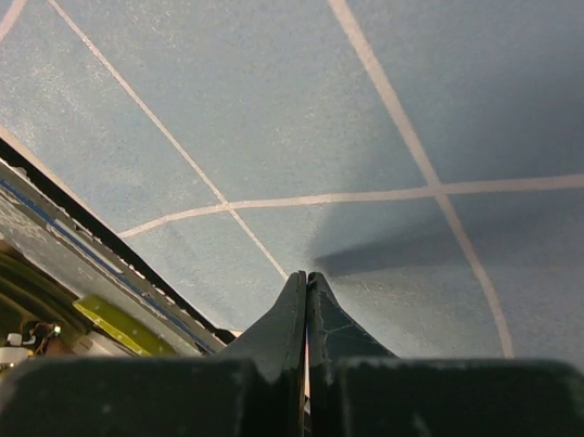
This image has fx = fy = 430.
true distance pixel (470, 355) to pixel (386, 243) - 6 cm
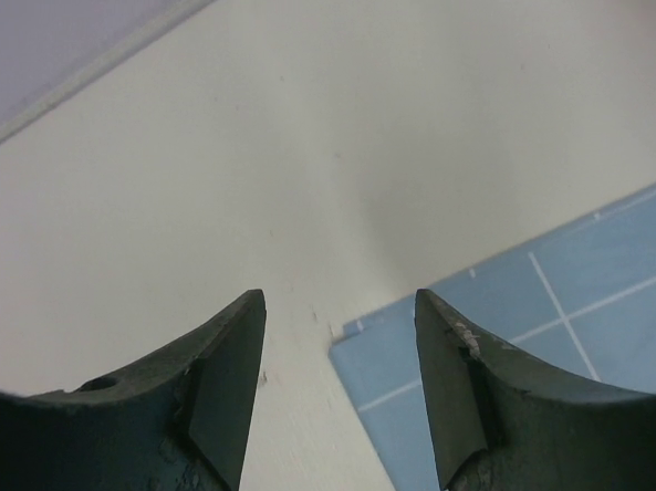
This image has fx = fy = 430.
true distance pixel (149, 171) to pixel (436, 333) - 28 cm
